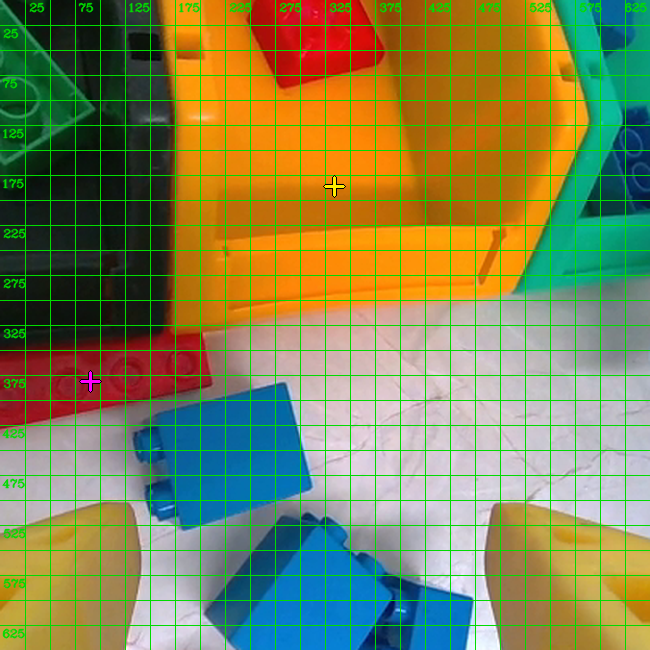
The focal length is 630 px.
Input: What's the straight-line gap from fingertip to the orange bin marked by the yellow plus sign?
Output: Around 16.3 cm
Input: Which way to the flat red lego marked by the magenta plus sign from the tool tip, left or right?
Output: Left
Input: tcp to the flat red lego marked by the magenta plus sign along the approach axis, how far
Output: Around 8.0 cm
